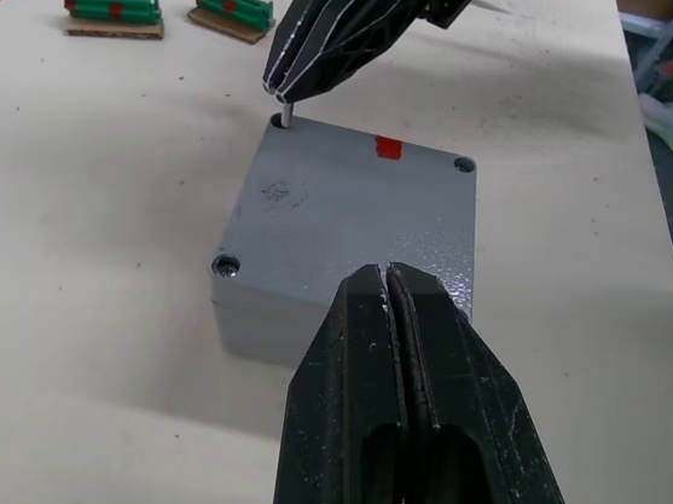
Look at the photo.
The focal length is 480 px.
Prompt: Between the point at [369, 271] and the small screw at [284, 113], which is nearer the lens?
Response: The point at [369, 271] sits closer.

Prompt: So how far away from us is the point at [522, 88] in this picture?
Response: I'd say 0.285 m.

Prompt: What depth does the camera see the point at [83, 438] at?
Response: Looks like 0.148 m.

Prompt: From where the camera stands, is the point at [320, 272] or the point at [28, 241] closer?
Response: Should be the point at [320, 272].

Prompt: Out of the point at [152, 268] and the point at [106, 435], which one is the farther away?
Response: Farther: the point at [152, 268]

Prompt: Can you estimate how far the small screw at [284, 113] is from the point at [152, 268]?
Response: Looks like 0.078 m.

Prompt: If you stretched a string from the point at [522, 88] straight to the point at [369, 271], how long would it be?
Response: About 0.245 m, straight-line.

